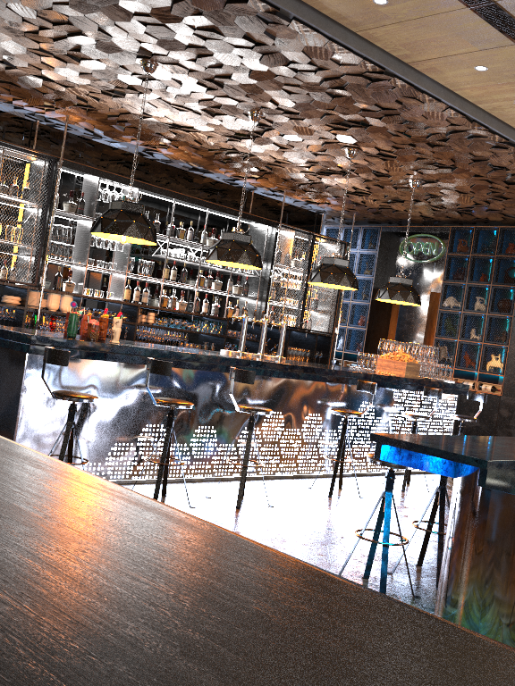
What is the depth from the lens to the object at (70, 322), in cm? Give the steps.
Opposite edges: (72, 309), (70, 339)
Physical size across the view: about 24.6 cm
Size in the image = sqrt((72 - 70)^2 + (339 - 309)^2) = 30 px
Focal length: about 790 px
Depth = focal length * physical size / size in the image = 790 * 24.6 / 30 = 647.8 cm
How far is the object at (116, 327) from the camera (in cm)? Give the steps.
Opposite edges: (119, 311), (115, 343)
Physical size across the view: about 27.4 cm
Size in the image = sqrt((119 - 115)^2 + (343 - 311)^2) = 32 px
Depth = focal length * physical size / size in the image = 790 * 27.4 / 32 = 676.4 cm
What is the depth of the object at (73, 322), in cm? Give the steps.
Opposite edges: (75, 309), (71, 339)
Physical size across the view: about 24.1 cm
Size in the image = sqrt((75 - 71)^2 + (339 - 309)^2) = 30 px
Depth = focal length * physical size / size in the image = 790 * 24.1 / 30 = 634.6 cm
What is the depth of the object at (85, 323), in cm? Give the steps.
Opposite edges: (87, 310), (83, 340)
Physical size across the view: about 25.9 cm
Size in the image = sqrt((87 - 83)^2 + (340 - 310)^2) = 30 px
Depth = focal length * physical size / size in the image = 790 * 25.9 / 30 = 682.0 cm
